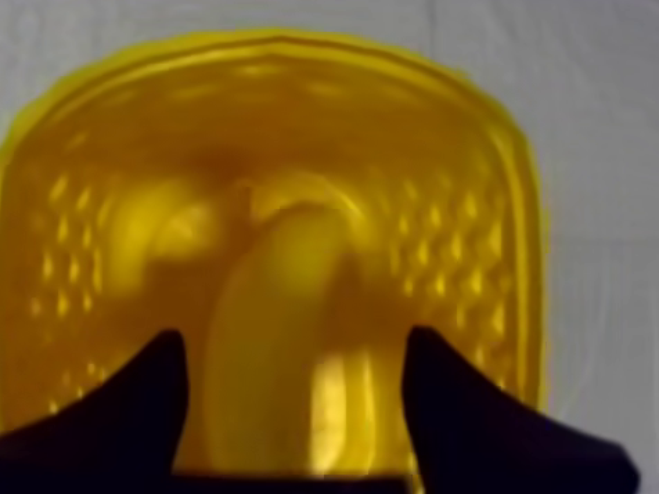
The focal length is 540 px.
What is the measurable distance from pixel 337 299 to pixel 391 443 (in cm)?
7.8

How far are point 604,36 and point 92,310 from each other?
0.352 meters

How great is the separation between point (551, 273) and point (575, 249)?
2.3 centimetres

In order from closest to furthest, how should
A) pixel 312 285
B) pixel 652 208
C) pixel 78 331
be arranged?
1. pixel 78 331
2. pixel 312 285
3. pixel 652 208

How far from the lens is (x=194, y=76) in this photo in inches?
6.75

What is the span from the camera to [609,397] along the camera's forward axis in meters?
0.300

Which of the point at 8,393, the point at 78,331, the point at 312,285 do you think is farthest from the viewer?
the point at 312,285

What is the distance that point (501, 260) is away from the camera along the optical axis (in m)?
0.194

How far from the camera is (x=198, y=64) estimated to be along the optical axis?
163 millimetres

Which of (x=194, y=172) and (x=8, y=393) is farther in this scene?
(x=194, y=172)

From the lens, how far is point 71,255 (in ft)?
0.610

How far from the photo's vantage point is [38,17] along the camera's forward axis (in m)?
0.238

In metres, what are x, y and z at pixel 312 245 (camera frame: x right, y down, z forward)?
(-0.008, -0.001, 0.261)

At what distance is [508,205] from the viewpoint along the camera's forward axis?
0.187 m

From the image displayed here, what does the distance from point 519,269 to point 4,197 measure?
17.1 cm

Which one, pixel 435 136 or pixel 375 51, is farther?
pixel 435 136

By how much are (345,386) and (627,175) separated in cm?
22.7

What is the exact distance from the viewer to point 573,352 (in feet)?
0.968

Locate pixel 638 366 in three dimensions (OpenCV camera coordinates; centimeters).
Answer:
(20.5, 7.8, 30.7)

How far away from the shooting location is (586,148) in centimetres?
30.5

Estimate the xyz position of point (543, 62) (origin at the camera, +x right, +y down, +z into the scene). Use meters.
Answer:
(0.133, -0.114, 0.302)

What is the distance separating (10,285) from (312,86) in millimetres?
126

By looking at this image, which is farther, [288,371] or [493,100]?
[288,371]
